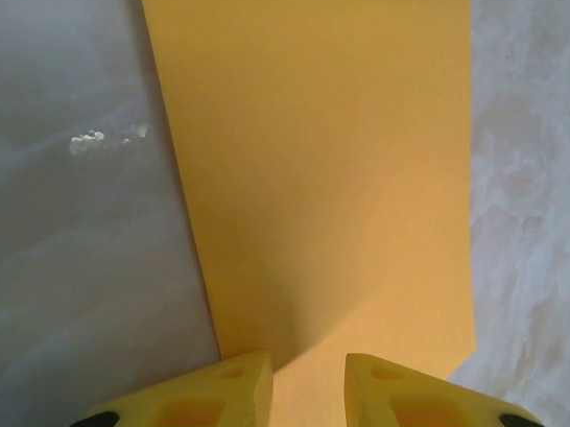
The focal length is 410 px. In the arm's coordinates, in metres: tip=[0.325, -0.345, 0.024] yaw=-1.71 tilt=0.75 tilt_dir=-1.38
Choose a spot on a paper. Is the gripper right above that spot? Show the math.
Paper: at (323, 178)
Going straight down, the gripper lands at: (290, 359)
Gap right in the picture ~ 0.010 m
Gap up in the picture ~ 0.043 m
Picture right, in the arm's axes = (cos(yaw), sin(yaw)) = (cos(-1.71), sin(-1.71)) = (-0.139, -0.990)
Picture up, in the arm's axes = (-sin(yaw), cos(yaw)) = (0.990, -0.139)
Move = gap right * picture right + gap up * picture up = 0.010 * (-0.139, -0.990) + 0.043 * (0.990, -0.139) = (0.041, -0.016) m
Goal = tip + move = (0.325, -0.345) + (0.041, -0.016) = (0.366, -0.361) m
Distance to move = sqrt(0.041**2 + (-0.016)**2) = 0.044 m
Lined up (within 0.02 m)? 0.044 >= 0.02, so no
